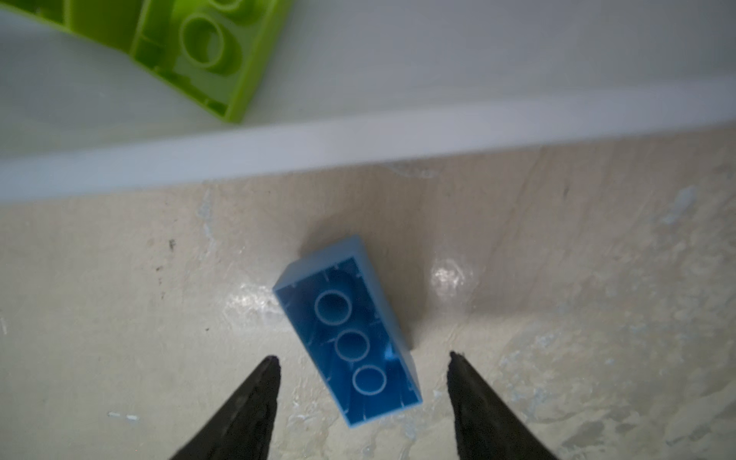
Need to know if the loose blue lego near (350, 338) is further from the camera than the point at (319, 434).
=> no
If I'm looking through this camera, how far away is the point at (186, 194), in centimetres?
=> 10.3 cm
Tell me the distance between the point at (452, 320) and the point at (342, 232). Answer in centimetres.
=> 6.2 cm
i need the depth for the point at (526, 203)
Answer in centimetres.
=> 10.3 cm
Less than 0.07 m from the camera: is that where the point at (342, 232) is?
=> no
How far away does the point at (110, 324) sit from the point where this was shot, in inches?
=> 4.7 in
